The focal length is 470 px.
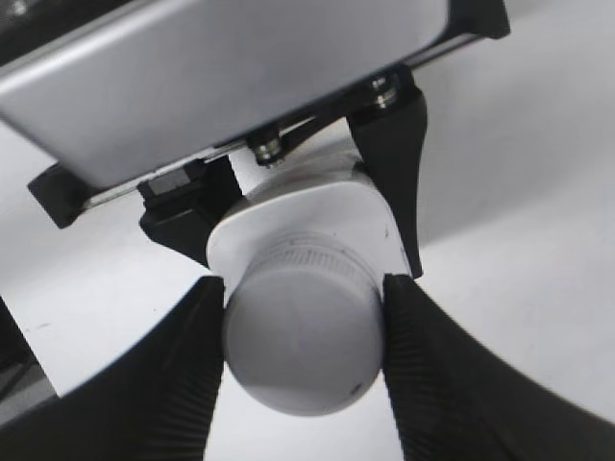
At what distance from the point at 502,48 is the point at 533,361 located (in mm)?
148

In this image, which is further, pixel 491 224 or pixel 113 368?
pixel 491 224

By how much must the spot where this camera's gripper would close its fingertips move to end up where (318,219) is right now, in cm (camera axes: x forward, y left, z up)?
(1.3, -0.4, 2.4)

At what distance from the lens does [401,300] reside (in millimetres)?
102

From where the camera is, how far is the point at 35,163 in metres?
0.242

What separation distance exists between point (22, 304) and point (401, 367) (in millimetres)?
237

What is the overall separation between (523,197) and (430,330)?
0.490 feet

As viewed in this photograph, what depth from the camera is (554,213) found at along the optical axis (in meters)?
0.215

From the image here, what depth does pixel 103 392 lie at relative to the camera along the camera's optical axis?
7.2cm

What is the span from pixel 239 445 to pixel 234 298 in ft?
0.632

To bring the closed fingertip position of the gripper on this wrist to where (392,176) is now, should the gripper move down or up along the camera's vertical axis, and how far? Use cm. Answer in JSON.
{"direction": "up", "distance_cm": 3.7}

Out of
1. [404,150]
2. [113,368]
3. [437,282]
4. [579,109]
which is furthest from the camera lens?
[437,282]

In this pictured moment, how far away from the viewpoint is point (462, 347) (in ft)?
0.277

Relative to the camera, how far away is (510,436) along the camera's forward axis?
5.9 cm

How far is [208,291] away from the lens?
0.106 metres

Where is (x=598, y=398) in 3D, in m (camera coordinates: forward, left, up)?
(0.232, -0.141, -0.090)

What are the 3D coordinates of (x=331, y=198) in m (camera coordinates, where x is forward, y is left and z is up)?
(0.133, -0.006, 0.004)

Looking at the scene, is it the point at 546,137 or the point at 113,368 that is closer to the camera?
the point at 113,368

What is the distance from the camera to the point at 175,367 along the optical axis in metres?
0.080

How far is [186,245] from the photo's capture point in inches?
6.07

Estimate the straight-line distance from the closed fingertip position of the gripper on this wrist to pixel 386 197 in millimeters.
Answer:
53

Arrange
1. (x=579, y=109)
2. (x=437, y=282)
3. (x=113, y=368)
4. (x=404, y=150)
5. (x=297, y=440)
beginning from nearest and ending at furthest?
1. (x=113, y=368)
2. (x=404, y=150)
3. (x=579, y=109)
4. (x=437, y=282)
5. (x=297, y=440)

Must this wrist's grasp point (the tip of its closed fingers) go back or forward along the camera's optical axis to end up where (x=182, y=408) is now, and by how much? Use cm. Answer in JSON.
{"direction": "back", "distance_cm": 3.9}

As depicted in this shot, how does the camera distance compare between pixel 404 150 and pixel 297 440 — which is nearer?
pixel 404 150

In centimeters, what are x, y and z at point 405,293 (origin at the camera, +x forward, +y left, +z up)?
(10.4, -2.1, -1.8)

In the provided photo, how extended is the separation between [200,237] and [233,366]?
55mm

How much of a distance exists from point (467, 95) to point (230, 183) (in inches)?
4.39
